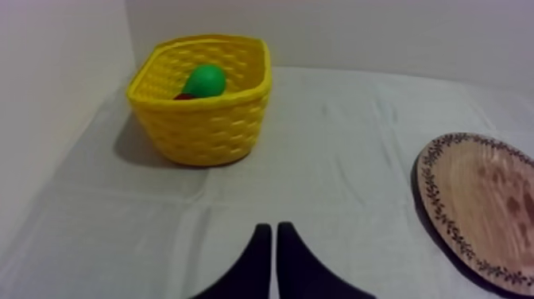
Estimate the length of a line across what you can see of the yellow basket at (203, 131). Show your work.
True size: about 16.5 cm
Edges: (129, 100), (267, 100)
Apparent size = 267 - 129 = 138 px
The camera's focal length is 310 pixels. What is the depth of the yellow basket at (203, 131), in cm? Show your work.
Distance from the camera = focal length * true size / apparent size = 310 * 16.5 / 138 = 37.1 cm
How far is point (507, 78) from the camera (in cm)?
58.2
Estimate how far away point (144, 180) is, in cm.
38.4
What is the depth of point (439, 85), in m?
0.571
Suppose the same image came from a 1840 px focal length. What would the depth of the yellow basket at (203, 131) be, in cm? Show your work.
Distance from the camera = focal length * true size / apparent size = 1840 * 16.5 / 138 = 220.0 cm
